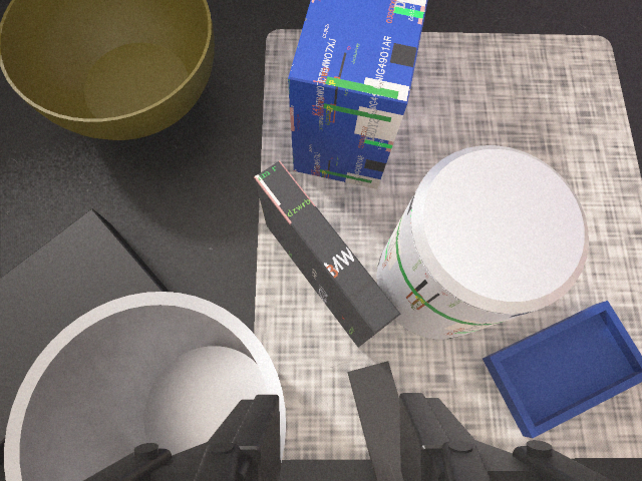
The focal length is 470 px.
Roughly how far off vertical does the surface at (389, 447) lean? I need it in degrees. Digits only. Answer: 90
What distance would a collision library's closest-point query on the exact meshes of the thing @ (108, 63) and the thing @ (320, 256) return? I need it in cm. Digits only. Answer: 7.4
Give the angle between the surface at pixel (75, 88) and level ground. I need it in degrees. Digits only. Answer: 44
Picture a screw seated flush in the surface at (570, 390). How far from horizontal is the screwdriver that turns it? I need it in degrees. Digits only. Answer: 90
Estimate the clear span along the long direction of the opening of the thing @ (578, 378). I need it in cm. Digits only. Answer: 7.4
